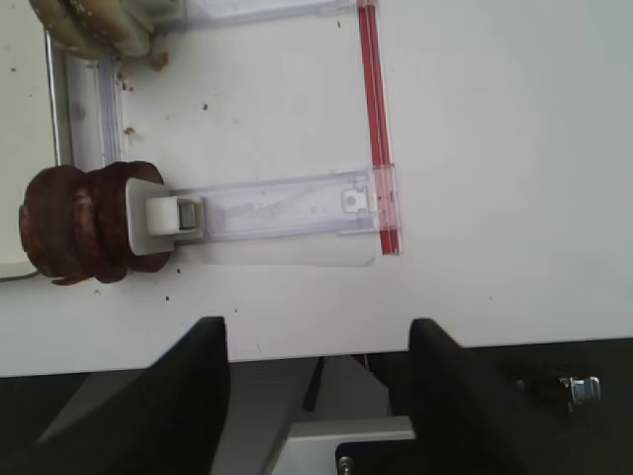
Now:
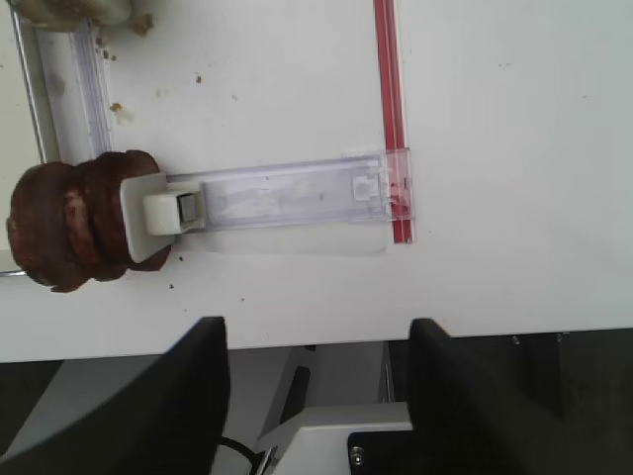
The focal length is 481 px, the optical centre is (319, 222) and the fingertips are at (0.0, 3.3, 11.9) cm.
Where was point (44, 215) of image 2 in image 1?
[54, 207]
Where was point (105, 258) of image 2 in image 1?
[107, 259]
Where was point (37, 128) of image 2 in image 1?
[56, 144]
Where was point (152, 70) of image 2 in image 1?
[164, 99]
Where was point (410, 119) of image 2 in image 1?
[394, 138]
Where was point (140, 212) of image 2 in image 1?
[143, 212]
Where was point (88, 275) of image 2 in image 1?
[90, 273]
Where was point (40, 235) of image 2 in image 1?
[48, 224]
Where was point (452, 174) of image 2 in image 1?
[435, 188]
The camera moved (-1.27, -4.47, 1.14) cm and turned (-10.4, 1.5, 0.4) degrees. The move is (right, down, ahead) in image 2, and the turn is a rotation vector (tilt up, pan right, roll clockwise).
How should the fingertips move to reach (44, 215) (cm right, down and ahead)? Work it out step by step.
In image 1: (54, 207)
Lens distortion: small
With the camera's turn undone = (54, 207) rotated by (10.4, -1.5, -0.4) degrees = (31, 119)
Shift in y = 119 - 215 = -96 px
Pixels from centre = 119 - 222 = -103 px
Depth = (focal length * move down - pixels from centre * move ahead) / shift = (481 * (-4.47) - (-103) * 1.14) / (-96) = (-2150.07 - (-117.42)) / (-96) = -2032.65 / (-96) = 21.2 cm
Right of the camera ~ -12.0 cm
Down from the camera ~ -0.3 cm
From the fingertips = (right, down, depth) - fingertips = (-12.0, -0.3, 21.2) - (0.0, 3.3, 11.9) = (-12.0, -3.6, 9.3) cm
Between the fingers? no
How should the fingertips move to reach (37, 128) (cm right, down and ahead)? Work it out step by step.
In image 1: (56, 144)
Lens distortion: small
With the camera's turn undone = (56, 144) rotated by (10.4, -1.5, -0.4) degrees = (25, 51)
Shift in y = 51 - 128 = -77 px
Pixels from centre = 51 - 222 = -171 px
Depth = (focal length * move down - pixels from centre * move ahead) / shift = (481 * (-4.47) - (-171) * 1.14) / (-77) = (-2150.07 - (-194.94)) / (-77) = -1955.13 / (-77) = 25.4 cm
Right of the camera ~ -14.7 cm
Down from the camera ~ -4.9 cm
From the fingertips = (right, down, depth) - fingertips = (-14.7, -4.9, 25.4) - (0.0, 3.3, 11.9) = (-14.7, -8.2, 13.5) cm
Between the fingers? no
